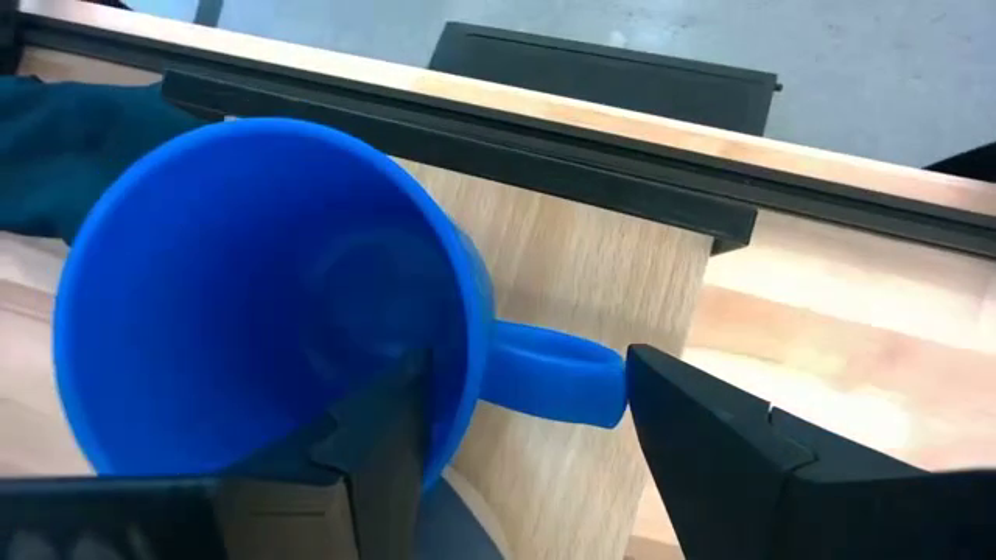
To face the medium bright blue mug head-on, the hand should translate 3 inches to the left and 0 inches up.
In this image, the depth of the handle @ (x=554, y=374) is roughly 5 inches.
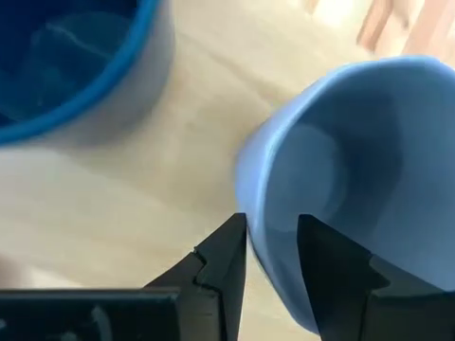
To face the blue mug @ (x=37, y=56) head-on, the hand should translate 5 inches to the left and 2 inches up.
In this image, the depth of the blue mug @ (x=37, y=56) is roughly 6 inches.
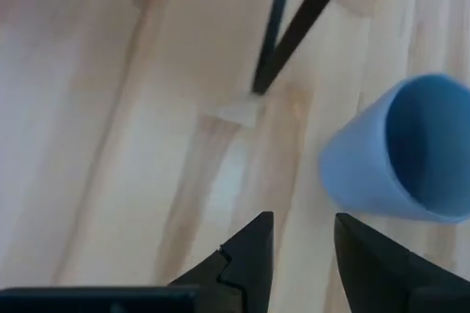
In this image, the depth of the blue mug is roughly 9 inches.
